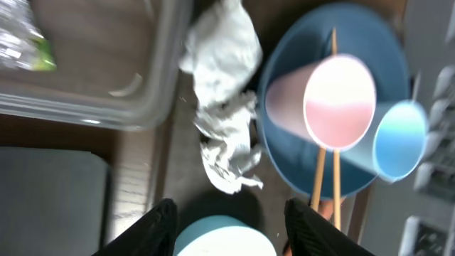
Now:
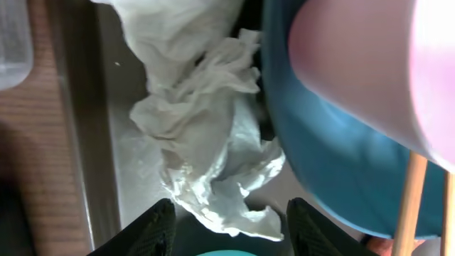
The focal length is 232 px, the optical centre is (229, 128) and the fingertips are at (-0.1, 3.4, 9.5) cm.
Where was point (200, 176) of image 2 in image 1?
[224, 154]
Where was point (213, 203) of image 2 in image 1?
[229, 169]
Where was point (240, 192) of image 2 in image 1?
[239, 171]
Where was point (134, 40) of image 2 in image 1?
[199, 90]
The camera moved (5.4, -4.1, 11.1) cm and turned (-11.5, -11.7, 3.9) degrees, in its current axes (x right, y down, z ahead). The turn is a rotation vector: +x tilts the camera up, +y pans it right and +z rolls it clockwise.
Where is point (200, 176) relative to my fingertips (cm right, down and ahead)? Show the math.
In image 1: (224, 154)
Lens distortion: small
Corrected for the turn = (224, 154) rotated by (11.5, 11.7, -3.9) degrees = (272, 106)
Parallax in x = 272 - 200 = 72 px
Pixels from centre = 272 - 229 = 43 px
Depth = (focal length · move right - pixels from centre · move ahead) / parallax = (232 · 5.4 - 43 · 11.1) / 72 = (1252.8 - 477.3) / 72 = 775.5 / 72 = 10.8 cm
Right of the camera = (x - centre x) · depth / focal length = (200 - 229) · 10.8 / 232 = -1.4 cm
Down from the camera = (y - centre y) · depth / focal length = (176 - 128) · 10.8 / 232 = 2.2 cm
From the fingertips = (right, down, depth) - fingertips = (-1.4, 2.2, 10.8) - (-0.1, 3.4, 9.5) = (-1.3, -1.2, 1.3) cm
Would the fingertips close on that exact spot? no
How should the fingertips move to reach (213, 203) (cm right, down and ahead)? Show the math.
In image 1: (229, 169)
Lens distortion: small
Corrected for the turn = (229, 169) rotated by (11.5, 11.7, -3.9) degrees = (278, 121)
Parallax in y = 121 - 203 = -82 px
Pixels from centre = 121 - 128 = -7 px
Depth = (focal length · move down - pixels from centre · move ahead) / parallax = (232 · (-4.1) - (-7) · 11.1) / (-82) = (-951.2 - (-77.7)) / (-82) = -873.5 / (-82) = 10.7 cm
Right of the camera = (x - centre x) · depth / focal length = (213 - 229) · 10.7 / 232 = -0.7 cm
Down from the camera = (y - centre y) · depth / focal length = (203 - 128) · 10.7 / 232 = 3.5 cm
From the fingertips = (right, down, depth) - fingertips = (-0.7, 3.5, 10.7) - (-0.1, 3.4, 9.5) = (-0.6, 0.1, 1.2) cm
Would the fingertips close on that exact spot? maybe
